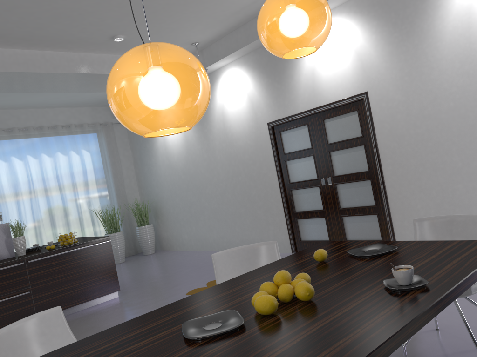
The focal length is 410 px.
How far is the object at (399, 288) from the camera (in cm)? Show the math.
Endpoints: (385, 286), (426, 280)
True size ≈ 16.1 cm
Size in pixels = √((426 - 385)² + (286 - 280)²) = 41 px
Depth = focal length · true size / size in pixels = 410 · 16.1 / 41 = 161.0 cm
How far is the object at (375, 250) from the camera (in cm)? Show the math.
Endpoints: (347, 251), (397, 247)
True size ≈ 27.5 cm
Size in pixels = √((397 - 347)² + (251 - 247)²) = 50 px
Depth = focal length · true size / size in pixels = 410 · 27.5 / 50 = 225.5 cm
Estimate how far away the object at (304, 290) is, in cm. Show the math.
Endpoints: (294, 291), (314, 291)
True size ≈ 8.2 cm
Size in pixels = 314 - 294 = 20 px
Depth = focal length · true size / size in pixels = 410 · 8.2 / 20 = 168.1 cm
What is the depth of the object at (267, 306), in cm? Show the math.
Endpoints: (254, 304), (278, 304)
True size ≈ 9.4 cm
Size in pixels = 278 - 254 = 24 px
Depth = focal length · true size / size in pixels = 410 · 9.4 / 24 = 160.6 cm
